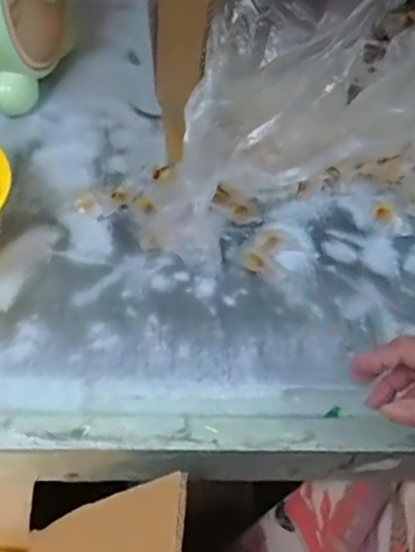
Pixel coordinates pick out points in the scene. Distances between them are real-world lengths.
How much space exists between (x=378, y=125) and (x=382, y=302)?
0.523ft

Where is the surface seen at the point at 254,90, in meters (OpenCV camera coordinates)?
(0.043, -0.171, 0.537)

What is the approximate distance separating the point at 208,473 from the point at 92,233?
240mm

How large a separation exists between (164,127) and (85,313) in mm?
273

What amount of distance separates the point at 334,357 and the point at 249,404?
0.088 meters

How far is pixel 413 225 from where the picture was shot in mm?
615

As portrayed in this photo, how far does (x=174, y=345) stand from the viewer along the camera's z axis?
1.605 feet

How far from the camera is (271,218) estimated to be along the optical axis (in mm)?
598

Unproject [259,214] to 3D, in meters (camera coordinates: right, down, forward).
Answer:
(0.052, -0.062, 0.591)

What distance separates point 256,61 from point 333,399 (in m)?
0.300

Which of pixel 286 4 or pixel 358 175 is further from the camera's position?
pixel 358 175

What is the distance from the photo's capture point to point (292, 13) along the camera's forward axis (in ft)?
1.729

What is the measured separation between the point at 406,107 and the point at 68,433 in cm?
36.4

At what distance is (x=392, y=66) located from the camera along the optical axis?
43.7cm

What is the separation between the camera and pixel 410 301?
21.90 inches

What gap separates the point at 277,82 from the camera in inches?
20.79

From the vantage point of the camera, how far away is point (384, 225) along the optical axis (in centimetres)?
61.6

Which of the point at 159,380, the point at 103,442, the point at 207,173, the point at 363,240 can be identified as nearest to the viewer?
the point at 103,442

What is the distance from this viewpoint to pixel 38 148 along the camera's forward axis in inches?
24.81

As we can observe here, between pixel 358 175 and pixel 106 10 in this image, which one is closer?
pixel 358 175

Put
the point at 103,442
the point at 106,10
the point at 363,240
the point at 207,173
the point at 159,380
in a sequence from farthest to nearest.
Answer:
the point at 106,10, the point at 363,240, the point at 207,173, the point at 159,380, the point at 103,442

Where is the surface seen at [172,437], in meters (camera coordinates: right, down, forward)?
(-0.026, 0.116, 0.439)
